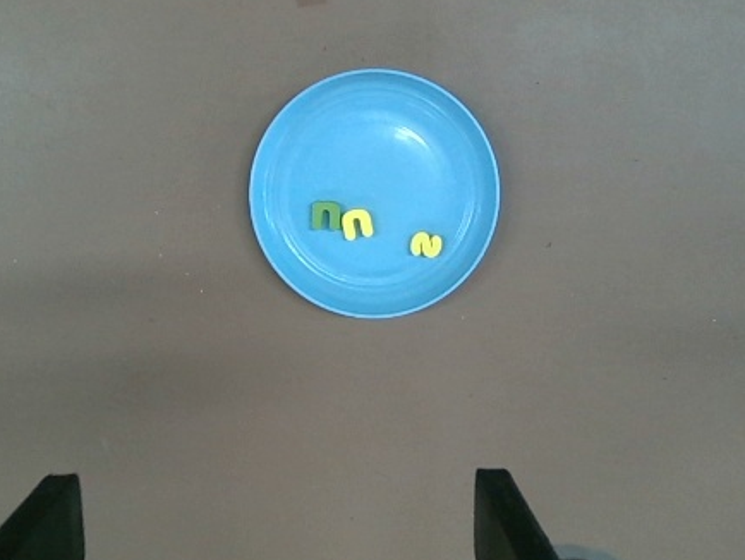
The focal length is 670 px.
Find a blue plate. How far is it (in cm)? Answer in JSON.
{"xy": [378, 141], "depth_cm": 53.9}
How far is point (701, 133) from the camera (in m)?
0.537
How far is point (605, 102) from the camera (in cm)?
53.5
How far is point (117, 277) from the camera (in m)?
0.568
